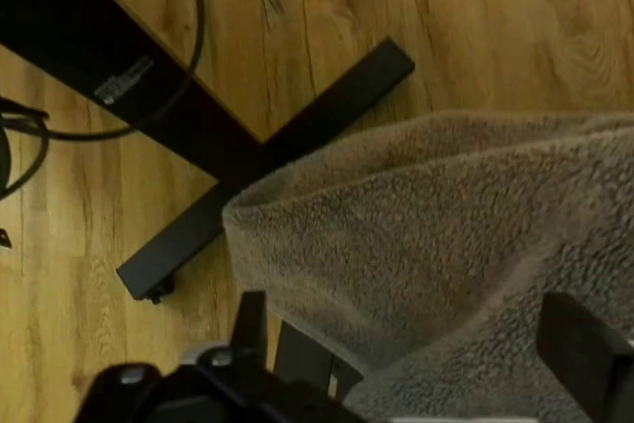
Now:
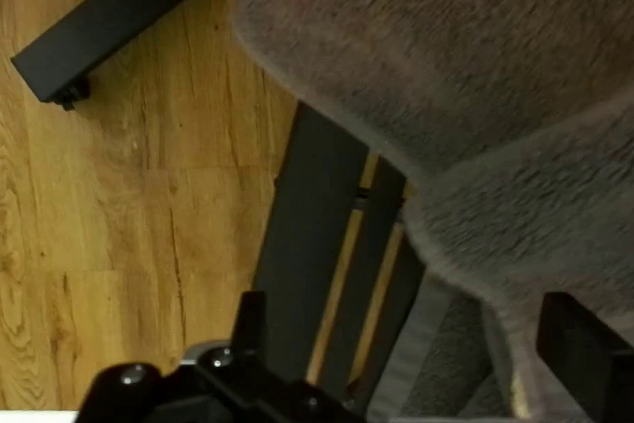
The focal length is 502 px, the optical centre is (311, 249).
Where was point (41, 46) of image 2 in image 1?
[138, 259]
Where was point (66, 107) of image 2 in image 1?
[155, 301]
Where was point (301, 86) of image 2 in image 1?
[280, 311]
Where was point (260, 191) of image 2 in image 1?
hidden
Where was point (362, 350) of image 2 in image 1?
out of view
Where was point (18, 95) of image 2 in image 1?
[121, 294]
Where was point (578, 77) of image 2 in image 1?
[439, 312]
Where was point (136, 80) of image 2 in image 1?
[209, 275]
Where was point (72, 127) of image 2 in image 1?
[159, 316]
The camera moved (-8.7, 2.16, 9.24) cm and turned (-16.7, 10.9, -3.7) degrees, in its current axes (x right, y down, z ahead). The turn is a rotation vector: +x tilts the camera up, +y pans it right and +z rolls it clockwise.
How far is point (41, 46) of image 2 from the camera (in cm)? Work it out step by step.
Match in image 1: (138, 259)
Lens distortion: small
Corrected for the turn = (138, 259) rotated by (16.7, -10.9, 3.7) degrees = (16, 86)
Parallax in y = 86 - 46 = 40 px
Pixels from centre = 86 - 249 = -163 px
Depth = (focal length * move down - pixels from centre * move ahead) / parallax = (502 * 2.16 - (-163) * 9.24) / 40 = (1084.32 - (-1506.12)) / 40 = 2590.44 / 40 = 64.8 cm
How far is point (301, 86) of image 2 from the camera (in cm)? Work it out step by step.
Match in image 1: (280, 311)
Lens distortion: small
Corrected for the turn = (280, 311) rotated by (16.7, -10.9, 3.7) degrees = (181, 157)
Parallax in x = 181 - 301 = -120 px
Pixels from centre = 181 - 311 = -130 px
Depth = (focal length * move right - pixels from centre * move ahead) / parallax = (502 * (-8.7) - (-130) * 9.24) / (-120) = (-4367.4 - (-1201.2)) / (-120) = -3166.2 / (-120) = 26.4 cm
